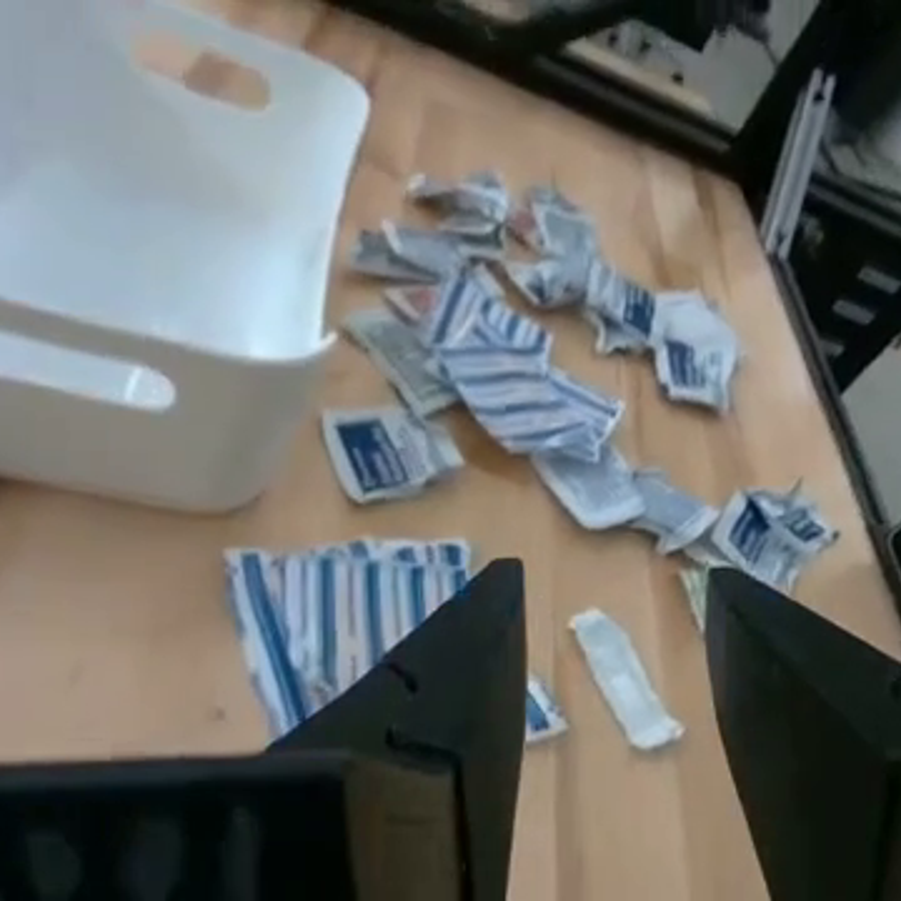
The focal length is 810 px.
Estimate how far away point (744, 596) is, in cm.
9.5
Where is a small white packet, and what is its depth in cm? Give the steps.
Pixel: (649, 724)
Edges: (582, 611), (661, 744)
Apparent span = sqrt((661 - 582)^2 + (744 - 611)^2) = 155 px
Real span: about 5.7 cm
Depth = focal length * real span / apparent span = 810 * 5.7 / 155 = 29.8 cm
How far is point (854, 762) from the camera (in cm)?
6.6
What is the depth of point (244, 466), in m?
0.256
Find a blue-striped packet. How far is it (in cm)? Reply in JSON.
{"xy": [549, 729], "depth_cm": 27.3}
